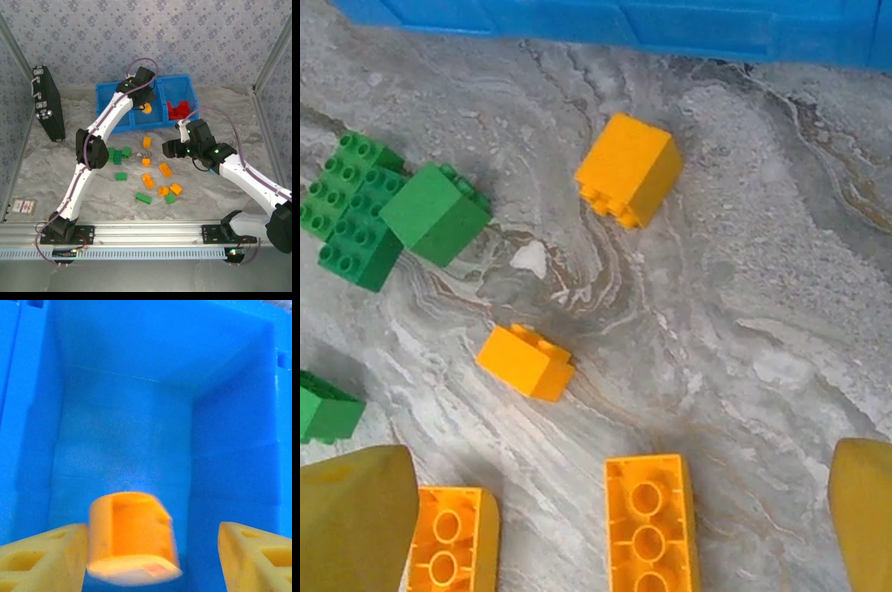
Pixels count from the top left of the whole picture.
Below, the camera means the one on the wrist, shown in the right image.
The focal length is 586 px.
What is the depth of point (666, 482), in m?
0.23
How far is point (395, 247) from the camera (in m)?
0.32
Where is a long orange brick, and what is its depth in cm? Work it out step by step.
Position in the image: (649, 526)
Edges: (608, 533), (695, 530)
Span in pixels = √((695 - 608)² + (533 - 530)²) = 87 px
True span ≈ 3.4 cm
Depth = focal length × true span / span in pixels = 586 × 3.4 / 87 = 22.9 cm
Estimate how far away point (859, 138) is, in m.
0.27
